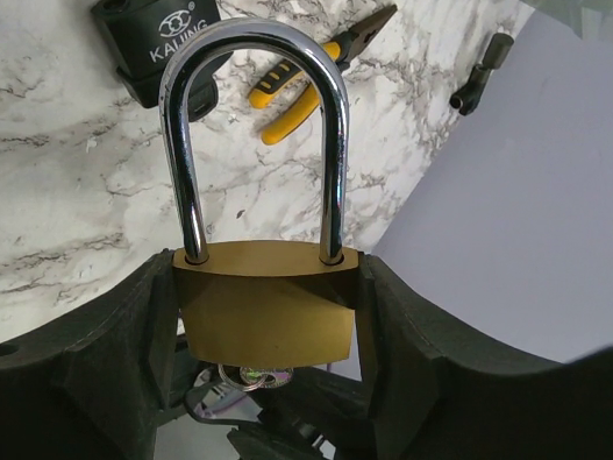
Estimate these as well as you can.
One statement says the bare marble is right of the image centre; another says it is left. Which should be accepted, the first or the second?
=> the second
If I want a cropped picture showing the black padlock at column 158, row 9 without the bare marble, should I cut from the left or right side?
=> left
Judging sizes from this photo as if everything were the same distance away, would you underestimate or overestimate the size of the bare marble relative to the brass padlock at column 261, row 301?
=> underestimate
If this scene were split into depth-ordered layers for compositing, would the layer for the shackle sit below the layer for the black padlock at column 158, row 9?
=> no
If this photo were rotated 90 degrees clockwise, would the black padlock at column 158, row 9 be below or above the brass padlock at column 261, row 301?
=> above
